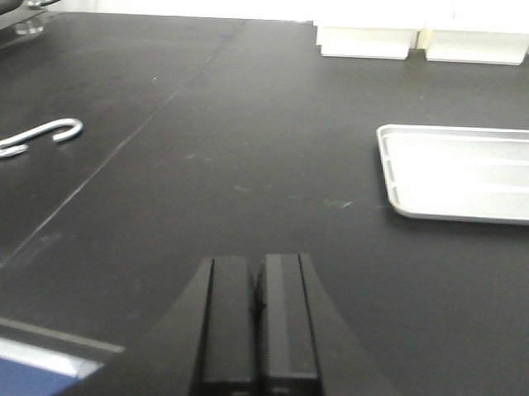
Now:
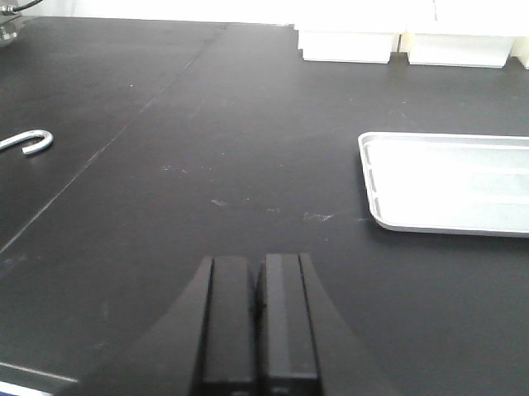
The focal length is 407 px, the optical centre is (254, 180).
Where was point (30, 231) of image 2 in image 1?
[64, 211]
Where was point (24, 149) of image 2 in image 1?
[54, 137]
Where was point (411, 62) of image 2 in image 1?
[428, 58]
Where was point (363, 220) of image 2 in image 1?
[381, 207]
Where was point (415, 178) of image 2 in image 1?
[433, 169]
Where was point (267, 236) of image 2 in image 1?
[288, 220]
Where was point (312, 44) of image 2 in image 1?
[332, 41]
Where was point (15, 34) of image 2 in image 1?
[41, 28]
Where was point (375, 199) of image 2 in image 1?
[394, 188]
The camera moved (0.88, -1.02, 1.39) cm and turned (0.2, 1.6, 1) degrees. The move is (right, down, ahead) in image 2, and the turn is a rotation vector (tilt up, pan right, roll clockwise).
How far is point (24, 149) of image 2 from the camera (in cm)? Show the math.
In image 1: (54, 137)
Lens distortion: small
With the camera's turn undone = (54, 137) rotated by (-0.2, -1.6, -1) degrees = (39, 141)
Parallax in x = 39 - 24 = 15 px
Pixels from centre = 39 - 254 = -215 px
Depth = (focal length · move right - pixels from centre · move ahead) / parallax = (407 · 0.88 - (-215) · 1.39) / 15 = (358.16 - (-298.85)) / 15 = 657.01 / 15 = 43.8 cm
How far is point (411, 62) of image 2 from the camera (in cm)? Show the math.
In image 1: (428, 58)
Lens distortion: small
With the camera's turn undone = (428, 58) rotated by (-0.2, -1.6, -1) degrees = (412, 58)
Parallax in y = 58 - 62 = -4 px, too small to triangulate
Depth by eye ≈ 62.7 cm
